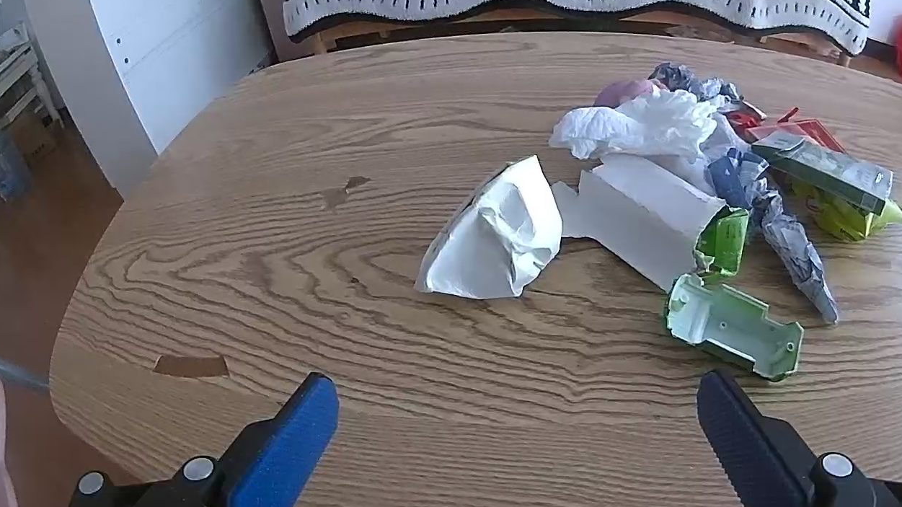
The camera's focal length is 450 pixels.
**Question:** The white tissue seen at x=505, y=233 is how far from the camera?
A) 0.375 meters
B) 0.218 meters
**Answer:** B

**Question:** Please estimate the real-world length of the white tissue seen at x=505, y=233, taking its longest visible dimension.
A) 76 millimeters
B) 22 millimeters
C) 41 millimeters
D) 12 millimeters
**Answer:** A

